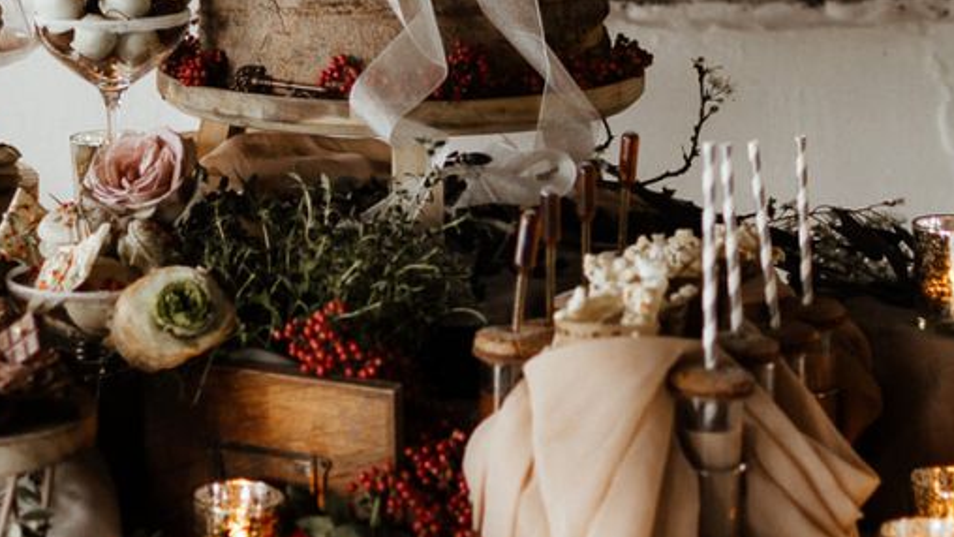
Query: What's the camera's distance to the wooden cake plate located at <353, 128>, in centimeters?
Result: Estimated at 229.0cm.
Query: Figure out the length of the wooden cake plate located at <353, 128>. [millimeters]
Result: About 353mm.
